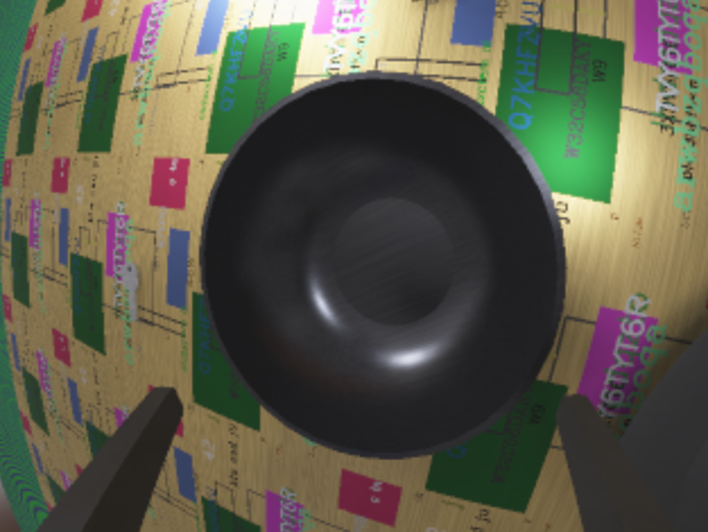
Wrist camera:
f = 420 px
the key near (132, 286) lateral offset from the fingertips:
17.2cm left.
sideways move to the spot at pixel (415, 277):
1.5cm right.
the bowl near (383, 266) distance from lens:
18.7cm.
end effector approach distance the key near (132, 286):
13.7cm.
